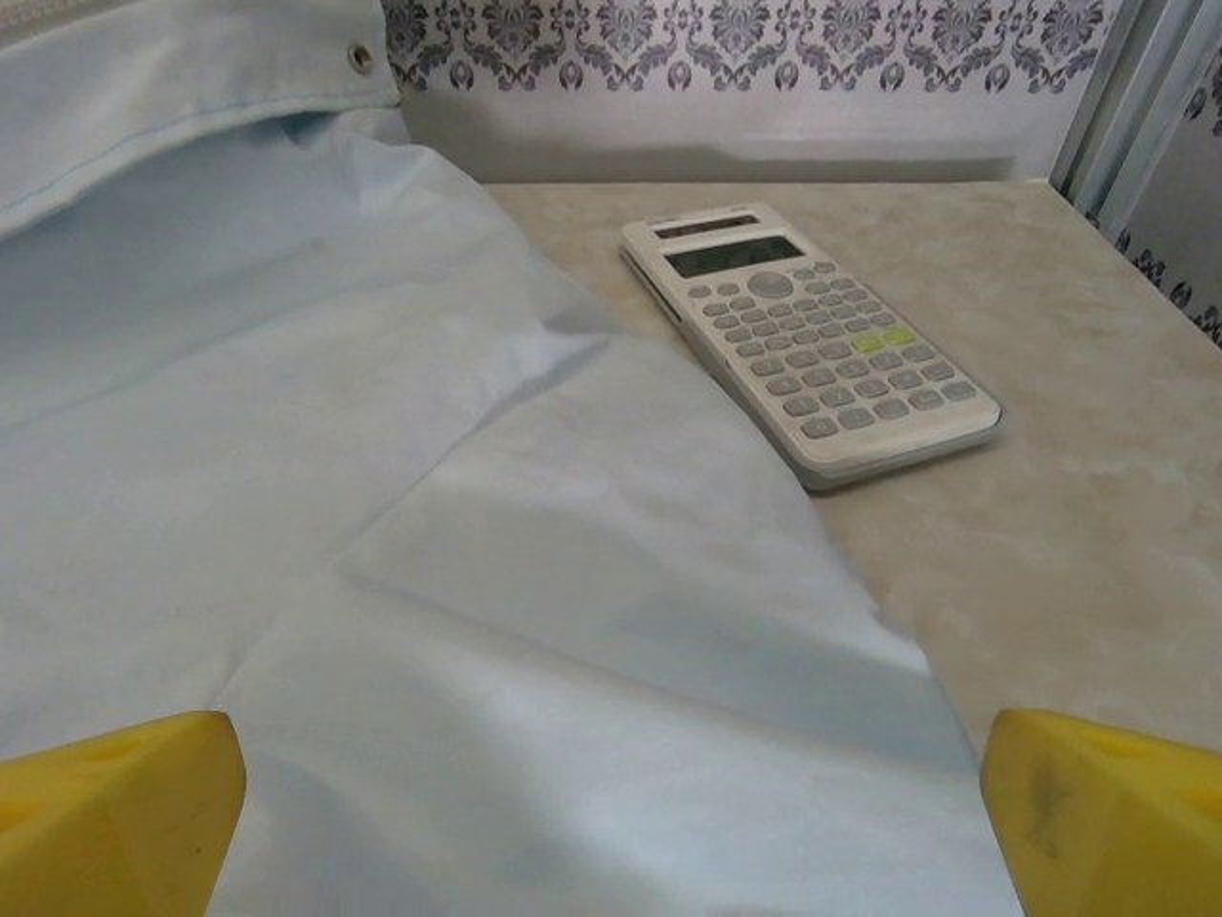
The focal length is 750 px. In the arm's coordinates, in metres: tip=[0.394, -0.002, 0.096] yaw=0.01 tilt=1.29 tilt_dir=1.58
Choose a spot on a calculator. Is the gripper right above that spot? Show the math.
Calculator: pixel (854, 396)
Spot straight below the gripper: (616, 906)
Gap right in the picture ≈ 0.083 m
Gap up in the picture ≈ 0.160 m
Picture right, in the arm's axes = (cos(yaw), sin(yaw)) = (cos(0.01), sin(0.01)) = (1.000, 0.010)
Picture up, in the arm's axes = (-sin(yaw), cos(yaw)) = (-0.010, 1.000)
Move = gap right * picture right + gap up * picture up = 0.083 * (1.000, 0.010) + 0.160 * (-0.010, 1.000) = (0.081, 0.161) m
Goal = tip + move = (0.394, -0.002) + (0.081, 0.161) = (0.475, 0.159) m
Length of the move = sqrt(0.081^2 + 0.161^2) = 0.180 m
Lined up (within 0.02 m)? 0.180 >= 0.02, so no
